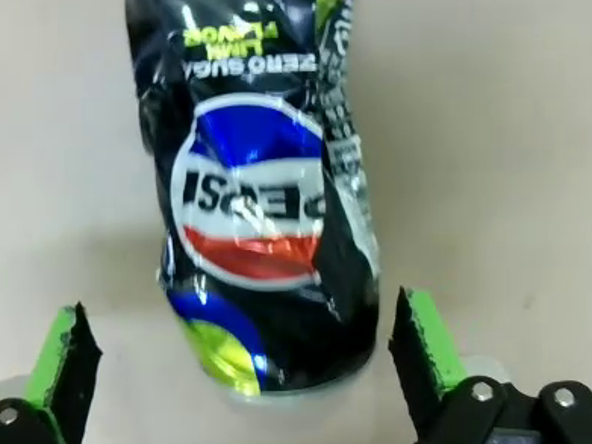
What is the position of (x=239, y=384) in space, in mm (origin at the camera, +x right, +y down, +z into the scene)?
(-13, 40, 132)

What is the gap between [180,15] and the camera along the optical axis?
0.353 feet

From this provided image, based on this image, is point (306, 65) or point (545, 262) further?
point (545, 262)

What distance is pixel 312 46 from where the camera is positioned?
0.360 feet

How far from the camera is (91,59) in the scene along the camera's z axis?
149 mm

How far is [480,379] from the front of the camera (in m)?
0.104

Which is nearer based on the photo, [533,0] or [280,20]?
[280,20]

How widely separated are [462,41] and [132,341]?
144 millimetres

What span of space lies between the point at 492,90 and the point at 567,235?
0.060m

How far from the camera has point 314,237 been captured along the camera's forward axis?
12.1 centimetres

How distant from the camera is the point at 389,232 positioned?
0.569 ft

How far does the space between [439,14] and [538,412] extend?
11.2cm

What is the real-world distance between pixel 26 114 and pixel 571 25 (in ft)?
0.573

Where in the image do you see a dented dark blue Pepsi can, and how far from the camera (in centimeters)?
(258,188), 11.8 centimeters

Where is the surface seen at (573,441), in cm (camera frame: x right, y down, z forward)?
(4.9, 3.9, 8.4)

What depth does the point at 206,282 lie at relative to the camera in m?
0.126

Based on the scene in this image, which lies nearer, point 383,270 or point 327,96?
point 327,96

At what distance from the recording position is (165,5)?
107 millimetres
